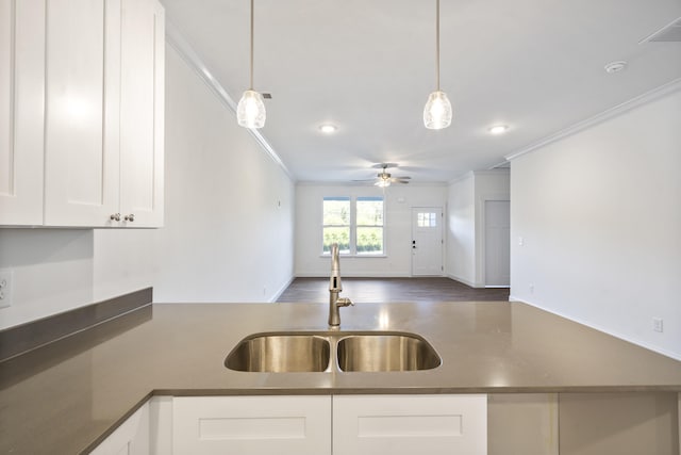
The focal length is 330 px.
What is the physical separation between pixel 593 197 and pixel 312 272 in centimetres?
631

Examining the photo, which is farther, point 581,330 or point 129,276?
point 129,276

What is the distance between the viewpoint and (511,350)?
3.74 feet

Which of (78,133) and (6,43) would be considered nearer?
(6,43)

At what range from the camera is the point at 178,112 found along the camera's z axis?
7.42 feet

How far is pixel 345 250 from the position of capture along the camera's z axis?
8.81 metres

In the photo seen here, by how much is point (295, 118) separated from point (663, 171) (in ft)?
12.3

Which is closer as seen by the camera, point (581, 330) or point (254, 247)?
point (581, 330)

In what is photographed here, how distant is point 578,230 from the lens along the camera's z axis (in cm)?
422

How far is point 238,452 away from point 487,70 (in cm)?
303

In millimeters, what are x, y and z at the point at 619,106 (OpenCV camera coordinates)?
(2952, -1282, 3467)

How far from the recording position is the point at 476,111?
3.64 metres

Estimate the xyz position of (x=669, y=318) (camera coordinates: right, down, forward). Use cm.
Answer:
(307, 84, 306)

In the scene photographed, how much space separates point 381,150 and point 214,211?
128 inches

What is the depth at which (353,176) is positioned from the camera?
7754mm

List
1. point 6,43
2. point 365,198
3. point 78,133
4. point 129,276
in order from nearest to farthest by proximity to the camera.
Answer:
point 6,43
point 78,133
point 129,276
point 365,198

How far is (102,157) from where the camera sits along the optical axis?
41.8 inches

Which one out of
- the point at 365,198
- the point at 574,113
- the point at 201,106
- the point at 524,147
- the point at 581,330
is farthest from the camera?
the point at 365,198

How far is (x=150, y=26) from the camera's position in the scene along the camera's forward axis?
52.8 inches

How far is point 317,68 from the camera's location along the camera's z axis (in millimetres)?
2652

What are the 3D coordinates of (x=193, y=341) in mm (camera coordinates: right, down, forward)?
(-551, 425, 1226)

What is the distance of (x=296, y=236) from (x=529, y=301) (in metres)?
5.54

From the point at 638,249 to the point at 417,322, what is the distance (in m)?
3.31
